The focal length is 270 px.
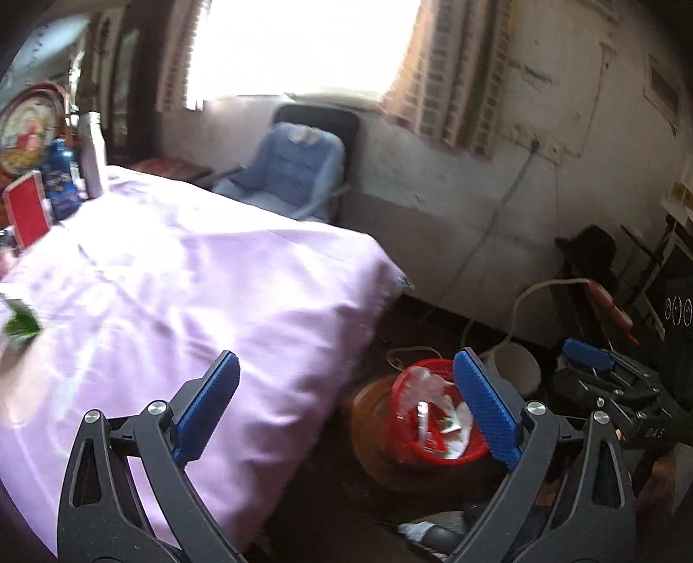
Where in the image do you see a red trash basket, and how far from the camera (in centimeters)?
(407, 386), 45.5 centimeters

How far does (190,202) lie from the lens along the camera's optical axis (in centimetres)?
39.4

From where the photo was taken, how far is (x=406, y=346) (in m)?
1.278

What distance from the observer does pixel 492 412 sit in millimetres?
73

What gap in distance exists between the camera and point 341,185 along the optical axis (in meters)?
0.959

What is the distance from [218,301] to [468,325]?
1.271 m

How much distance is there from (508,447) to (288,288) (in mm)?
245

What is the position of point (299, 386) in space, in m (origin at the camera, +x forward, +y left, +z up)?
(0.195, 0.037, -0.084)

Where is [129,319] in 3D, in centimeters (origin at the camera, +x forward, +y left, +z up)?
(20.9, 22.8, -4.2)

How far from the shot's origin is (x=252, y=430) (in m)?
0.159

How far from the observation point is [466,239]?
1021 mm

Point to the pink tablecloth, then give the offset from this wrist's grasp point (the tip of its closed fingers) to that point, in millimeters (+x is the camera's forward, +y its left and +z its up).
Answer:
(195,282), offset (135, 170, 31)

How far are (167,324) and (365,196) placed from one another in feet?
3.225

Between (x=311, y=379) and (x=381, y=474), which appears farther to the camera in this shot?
(x=381, y=474)

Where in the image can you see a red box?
(28,210)

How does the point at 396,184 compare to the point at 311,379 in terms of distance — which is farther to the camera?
the point at 396,184

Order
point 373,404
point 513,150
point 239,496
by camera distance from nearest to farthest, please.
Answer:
point 239,496, point 373,404, point 513,150

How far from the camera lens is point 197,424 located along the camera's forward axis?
0.223 ft

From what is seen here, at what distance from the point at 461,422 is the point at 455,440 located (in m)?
0.041

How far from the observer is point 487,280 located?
1.077 metres
